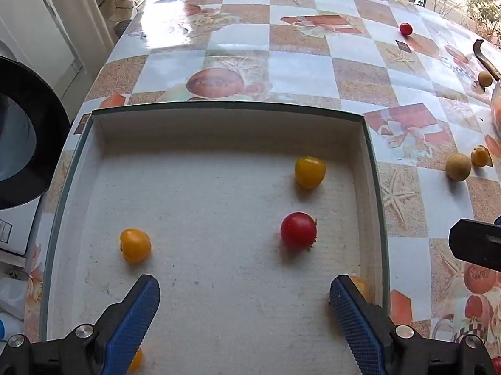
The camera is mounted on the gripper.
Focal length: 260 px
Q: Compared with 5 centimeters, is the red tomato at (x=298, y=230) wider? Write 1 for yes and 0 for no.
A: 0
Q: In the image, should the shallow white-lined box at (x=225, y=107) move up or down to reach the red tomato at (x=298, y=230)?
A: down
